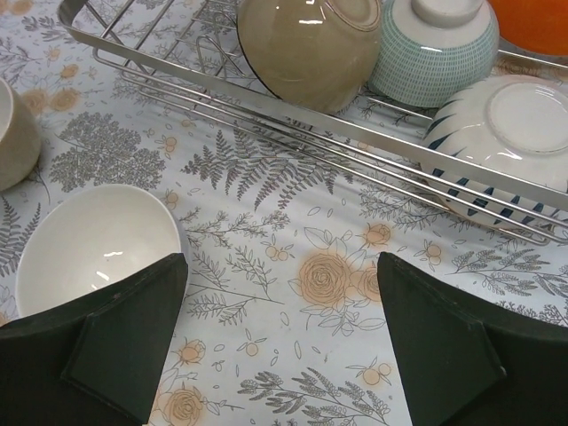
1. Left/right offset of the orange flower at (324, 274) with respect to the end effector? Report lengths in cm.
3.3 cm to the right
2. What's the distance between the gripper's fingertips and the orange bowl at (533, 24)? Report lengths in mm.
~294 mm
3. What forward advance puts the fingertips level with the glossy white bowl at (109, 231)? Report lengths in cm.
~9.3 cm
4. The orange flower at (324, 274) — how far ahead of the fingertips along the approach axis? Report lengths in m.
~0.062 m
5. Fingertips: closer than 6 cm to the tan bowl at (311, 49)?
No
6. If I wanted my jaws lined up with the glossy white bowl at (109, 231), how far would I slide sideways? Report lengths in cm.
14.3 cm to the left
